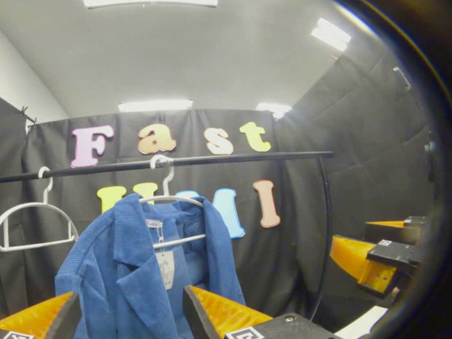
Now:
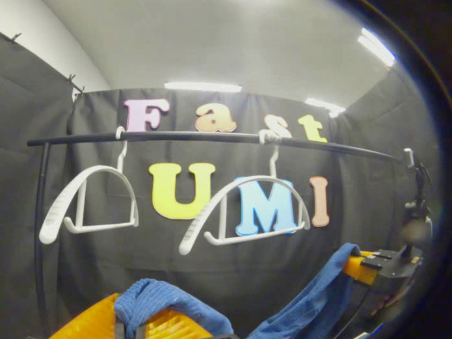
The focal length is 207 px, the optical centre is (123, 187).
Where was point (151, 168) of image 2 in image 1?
[99, 192]
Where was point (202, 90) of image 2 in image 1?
[146, 111]
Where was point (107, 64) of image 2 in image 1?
[62, 90]
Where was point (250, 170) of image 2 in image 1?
[190, 184]
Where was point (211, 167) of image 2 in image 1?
[154, 186]
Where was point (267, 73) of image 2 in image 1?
[216, 85]
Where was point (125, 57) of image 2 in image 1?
[78, 83]
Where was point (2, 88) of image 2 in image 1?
out of view
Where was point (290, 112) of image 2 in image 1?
[231, 122]
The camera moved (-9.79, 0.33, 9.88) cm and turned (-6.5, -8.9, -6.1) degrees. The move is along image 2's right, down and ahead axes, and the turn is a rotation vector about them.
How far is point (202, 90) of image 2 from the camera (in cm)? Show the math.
In image 1: (146, 111)
Lens distortion: too large to triangulate
Depth ≈ 115.0 cm
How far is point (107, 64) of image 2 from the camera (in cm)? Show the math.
In image 1: (62, 90)
Lens distortion: too large to triangulate
Depth ≈ 273.3 cm
